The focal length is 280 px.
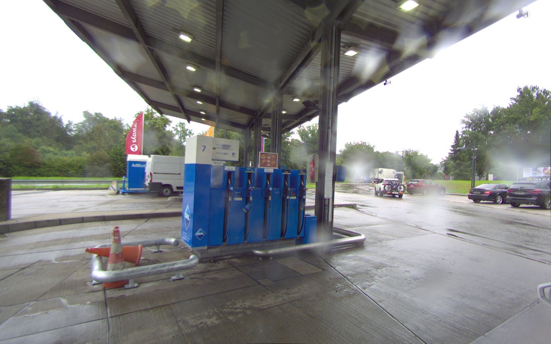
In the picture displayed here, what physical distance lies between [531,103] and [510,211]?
41.2 metres

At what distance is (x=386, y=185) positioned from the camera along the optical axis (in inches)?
908

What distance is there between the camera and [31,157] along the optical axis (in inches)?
1363

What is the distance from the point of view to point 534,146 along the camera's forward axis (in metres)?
40.0

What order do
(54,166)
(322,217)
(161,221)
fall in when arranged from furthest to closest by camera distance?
(54,166) > (161,221) > (322,217)

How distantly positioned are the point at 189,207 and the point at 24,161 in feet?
134

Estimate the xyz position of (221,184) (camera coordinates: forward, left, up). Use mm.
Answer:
(4841, 959, -172)

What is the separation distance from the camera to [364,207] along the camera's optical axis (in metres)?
12.7

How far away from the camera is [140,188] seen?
61.2 feet

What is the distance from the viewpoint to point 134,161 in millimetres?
18676

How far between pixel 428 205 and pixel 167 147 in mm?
37138

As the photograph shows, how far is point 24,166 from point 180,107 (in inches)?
1123

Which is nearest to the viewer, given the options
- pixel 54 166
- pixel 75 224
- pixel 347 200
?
pixel 75 224

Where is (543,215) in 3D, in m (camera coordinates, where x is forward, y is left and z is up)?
(12.16, -11.46, -1.71)

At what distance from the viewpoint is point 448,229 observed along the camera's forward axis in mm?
8012

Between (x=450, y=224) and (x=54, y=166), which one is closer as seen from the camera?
(x=450, y=224)

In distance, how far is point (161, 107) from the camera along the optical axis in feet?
73.9

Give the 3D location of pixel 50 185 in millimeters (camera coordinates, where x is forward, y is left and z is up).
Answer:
(20904, 16792, -775)

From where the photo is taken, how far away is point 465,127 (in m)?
50.5

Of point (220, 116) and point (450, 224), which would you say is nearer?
point (450, 224)

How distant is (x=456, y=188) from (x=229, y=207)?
1554 inches

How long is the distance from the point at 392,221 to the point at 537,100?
48.2 meters

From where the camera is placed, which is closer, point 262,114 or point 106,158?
point 262,114
